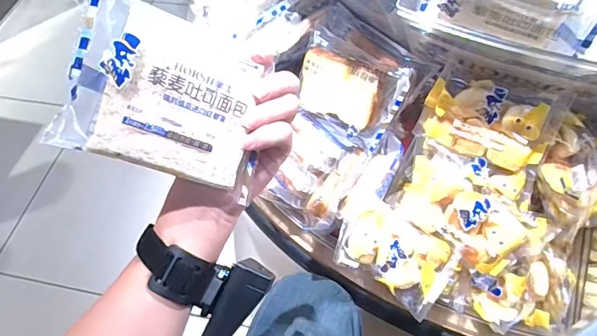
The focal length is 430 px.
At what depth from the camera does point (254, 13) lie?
1.937 feet

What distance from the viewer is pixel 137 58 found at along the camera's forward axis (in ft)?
0.915

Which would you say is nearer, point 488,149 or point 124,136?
point 124,136

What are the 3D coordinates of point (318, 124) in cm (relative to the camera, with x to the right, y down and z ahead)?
(2.6, -5.7, 56.9)

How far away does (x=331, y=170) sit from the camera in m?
0.550

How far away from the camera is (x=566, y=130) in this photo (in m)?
0.443

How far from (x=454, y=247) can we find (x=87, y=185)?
1235mm

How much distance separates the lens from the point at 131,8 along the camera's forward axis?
0.921 ft

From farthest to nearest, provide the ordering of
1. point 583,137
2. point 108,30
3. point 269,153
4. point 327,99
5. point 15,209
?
point 15,209 > point 327,99 > point 583,137 > point 269,153 > point 108,30

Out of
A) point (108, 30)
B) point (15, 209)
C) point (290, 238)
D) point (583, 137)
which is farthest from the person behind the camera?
point (15, 209)

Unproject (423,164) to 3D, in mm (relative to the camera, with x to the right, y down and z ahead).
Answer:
(138, -4, 480)

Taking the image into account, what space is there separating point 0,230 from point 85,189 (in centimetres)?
25.5

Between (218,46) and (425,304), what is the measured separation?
13.21 inches

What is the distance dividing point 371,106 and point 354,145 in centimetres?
5.9

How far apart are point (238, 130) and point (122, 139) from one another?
7.7 centimetres

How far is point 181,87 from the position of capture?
29.2 centimetres

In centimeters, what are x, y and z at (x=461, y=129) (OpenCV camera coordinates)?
(17.5, -4.1, 46.4)

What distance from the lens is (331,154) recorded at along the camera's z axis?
0.575 metres

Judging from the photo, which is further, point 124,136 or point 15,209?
point 15,209

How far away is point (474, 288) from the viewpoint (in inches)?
19.85

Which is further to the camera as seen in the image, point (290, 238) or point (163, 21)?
point (290, 238)

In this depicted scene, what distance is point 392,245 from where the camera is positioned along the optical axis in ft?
1.548

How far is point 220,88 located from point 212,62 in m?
0.019
